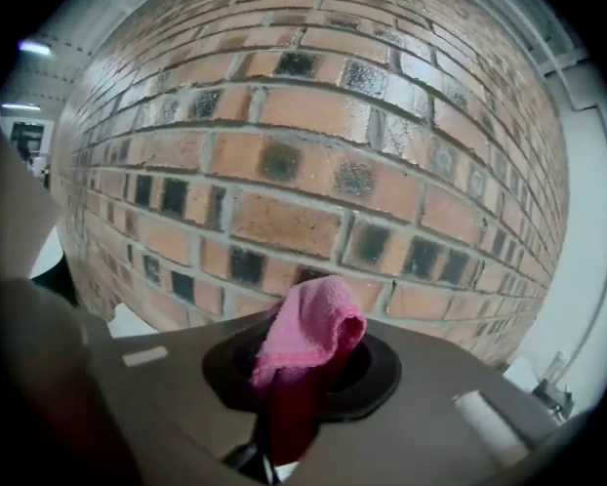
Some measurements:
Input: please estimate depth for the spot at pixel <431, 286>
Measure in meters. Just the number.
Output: 0.152
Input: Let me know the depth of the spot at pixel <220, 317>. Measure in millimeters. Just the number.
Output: 181
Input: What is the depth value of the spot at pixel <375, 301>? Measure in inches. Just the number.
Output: 6.3
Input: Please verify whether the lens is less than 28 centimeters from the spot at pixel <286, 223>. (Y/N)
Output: Y
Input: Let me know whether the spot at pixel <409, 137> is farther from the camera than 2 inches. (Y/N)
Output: Y
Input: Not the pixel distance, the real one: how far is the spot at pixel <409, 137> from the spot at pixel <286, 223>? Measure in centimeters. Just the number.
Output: 15.9
